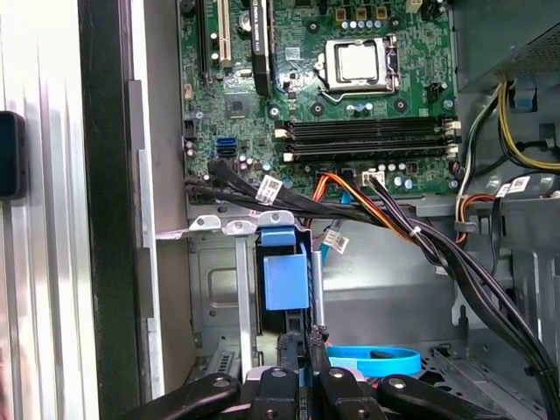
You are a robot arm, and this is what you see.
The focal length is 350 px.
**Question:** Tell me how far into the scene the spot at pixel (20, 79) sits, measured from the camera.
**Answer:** 32 centimetres

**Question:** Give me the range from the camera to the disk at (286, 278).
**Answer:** 17 centimetres

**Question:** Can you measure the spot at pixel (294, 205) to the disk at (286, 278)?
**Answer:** 8 centimetres

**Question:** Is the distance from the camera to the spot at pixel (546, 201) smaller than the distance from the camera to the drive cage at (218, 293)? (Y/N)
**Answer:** Y

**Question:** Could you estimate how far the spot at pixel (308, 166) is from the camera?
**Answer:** 30 centimetres

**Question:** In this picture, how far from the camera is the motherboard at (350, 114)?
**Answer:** 31 centimetres

